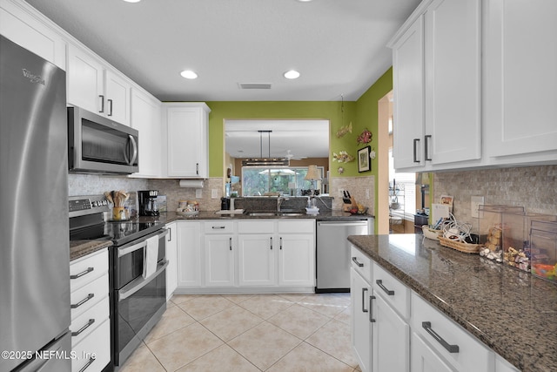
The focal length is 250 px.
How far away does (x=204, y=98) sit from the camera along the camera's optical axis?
10.8ft

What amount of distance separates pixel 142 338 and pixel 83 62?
6.98 ft

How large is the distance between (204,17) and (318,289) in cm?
279

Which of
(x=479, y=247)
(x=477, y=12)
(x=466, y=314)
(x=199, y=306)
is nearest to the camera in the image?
(x=466, y=314)

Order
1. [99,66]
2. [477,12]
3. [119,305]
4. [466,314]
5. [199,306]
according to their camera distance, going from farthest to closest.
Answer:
[199,306] → [99,66] → [119,305] → [477,12] → [466,314]

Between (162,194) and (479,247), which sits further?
(162,194)

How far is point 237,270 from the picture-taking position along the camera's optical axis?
2.89 metres

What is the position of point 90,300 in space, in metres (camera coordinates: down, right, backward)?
(0.66, -1.09, -1.47)

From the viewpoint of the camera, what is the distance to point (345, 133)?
3285 mm

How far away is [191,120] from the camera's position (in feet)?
10.3

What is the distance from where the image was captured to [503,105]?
95 cm

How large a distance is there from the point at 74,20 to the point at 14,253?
1700 millimetres

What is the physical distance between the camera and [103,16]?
170cm

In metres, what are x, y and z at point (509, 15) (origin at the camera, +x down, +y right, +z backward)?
(-0.61, 0.83, -0.91)

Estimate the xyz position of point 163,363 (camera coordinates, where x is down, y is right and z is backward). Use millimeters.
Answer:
(1279, -831, -1829)

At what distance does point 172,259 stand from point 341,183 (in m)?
2.30

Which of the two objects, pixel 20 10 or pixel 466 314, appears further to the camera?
pixel 20 10

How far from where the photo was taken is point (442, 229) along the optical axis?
1624mm

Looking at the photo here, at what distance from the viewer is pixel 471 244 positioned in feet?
4.42

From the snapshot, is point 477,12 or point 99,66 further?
point 99,66

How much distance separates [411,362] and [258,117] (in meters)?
3.04

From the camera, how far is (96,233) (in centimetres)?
186

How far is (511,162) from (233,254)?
2540 mm
